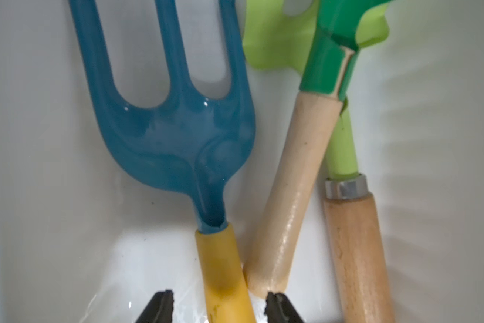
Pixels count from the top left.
1. Sideways, where's the green rake near (293,188) compared to the fingertips? Tell me briefly.
Something like 3.0 cm to the right.
2. how far is the lime rake near (356,263) off the gripper centerline, left or right? Tell me briefly.
6.4 cm to the right or so.
3. What's the approach distance from the fingertips to the lime rake near (356,263)? Tell me briefly.
Approximately 2.1 cm.
4. how far do the fingers have to go forward to get to the green rake near (293,188)
Tell me briefly.
2.4 cm forward.
